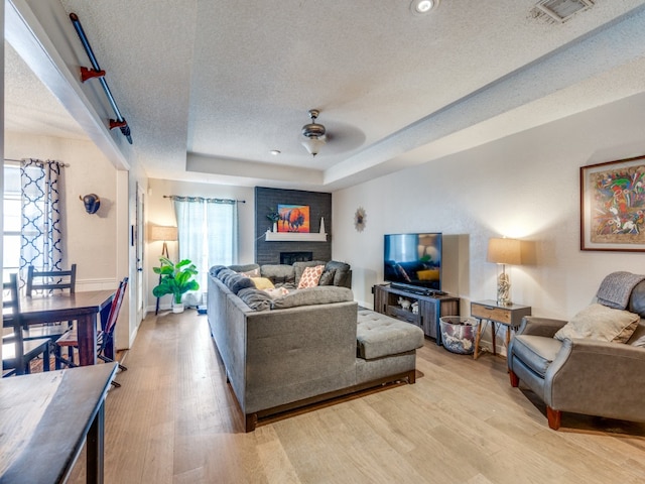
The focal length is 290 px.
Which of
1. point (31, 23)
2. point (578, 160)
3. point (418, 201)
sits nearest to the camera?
point (31, 23)

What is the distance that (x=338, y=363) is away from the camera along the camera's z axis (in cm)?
229

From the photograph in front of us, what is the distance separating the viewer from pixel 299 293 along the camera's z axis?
2236 millimetres

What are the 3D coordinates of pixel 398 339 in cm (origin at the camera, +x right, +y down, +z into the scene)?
(66, 85, 255)

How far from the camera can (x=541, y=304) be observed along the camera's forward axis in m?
3.02

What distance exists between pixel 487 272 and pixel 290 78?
308cm

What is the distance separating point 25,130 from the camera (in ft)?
10.6

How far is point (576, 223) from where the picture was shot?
109 inches

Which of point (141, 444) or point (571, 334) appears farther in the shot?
point (571, 334)

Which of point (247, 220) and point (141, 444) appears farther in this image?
point (247, 220)

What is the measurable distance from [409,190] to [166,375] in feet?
13.2

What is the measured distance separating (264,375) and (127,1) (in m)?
2.27

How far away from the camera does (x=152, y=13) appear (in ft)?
5.00

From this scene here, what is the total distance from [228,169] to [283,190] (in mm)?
1468

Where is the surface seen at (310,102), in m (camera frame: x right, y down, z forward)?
(-0.12, -1.42, 2.98)

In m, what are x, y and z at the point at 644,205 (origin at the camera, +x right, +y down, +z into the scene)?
(2.61, -0.30, 2.37)

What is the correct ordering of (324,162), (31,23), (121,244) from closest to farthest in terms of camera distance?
(31,23) → (121,244) → (324,162)

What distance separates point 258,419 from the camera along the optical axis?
213cm

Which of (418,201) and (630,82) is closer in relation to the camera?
(630,82)

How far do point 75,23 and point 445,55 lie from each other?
236 centimetres

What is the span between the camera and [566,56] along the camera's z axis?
2193 millimetres

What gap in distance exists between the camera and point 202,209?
5797 millimetres

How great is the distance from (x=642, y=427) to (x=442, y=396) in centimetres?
129
